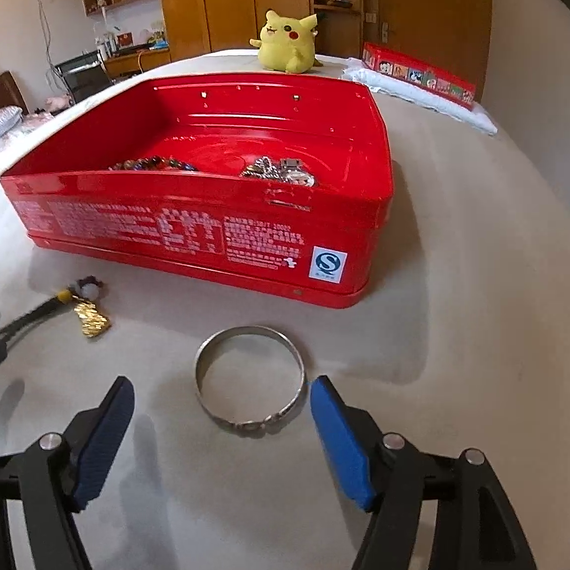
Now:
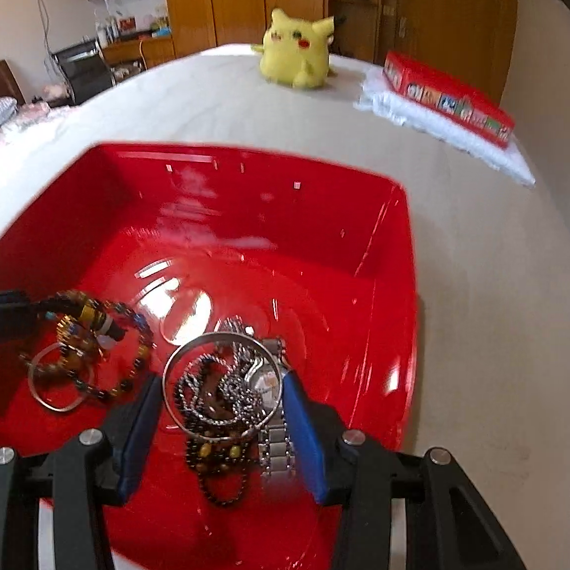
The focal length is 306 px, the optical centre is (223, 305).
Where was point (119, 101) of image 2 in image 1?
hidden
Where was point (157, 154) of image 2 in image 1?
[196, 85]
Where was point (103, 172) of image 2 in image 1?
[151, 101]
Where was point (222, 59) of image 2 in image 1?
[222, 58]
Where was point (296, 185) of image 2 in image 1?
[295, 97]
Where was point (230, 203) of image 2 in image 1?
[250, 115]
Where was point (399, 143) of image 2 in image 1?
hidden
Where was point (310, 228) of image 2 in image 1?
[309, 127]
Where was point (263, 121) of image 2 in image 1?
hidden
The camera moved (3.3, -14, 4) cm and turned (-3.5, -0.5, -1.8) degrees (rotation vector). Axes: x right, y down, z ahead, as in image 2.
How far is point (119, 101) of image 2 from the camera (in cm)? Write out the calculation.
Same point in image 1: hidden, so can't triangulate
Depth ≈ 46.2 cm
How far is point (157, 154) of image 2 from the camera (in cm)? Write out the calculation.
Same point in image 1: (196, 85)
Lens distortion: too large to triangulate
Depth ≈ 21.5 cm
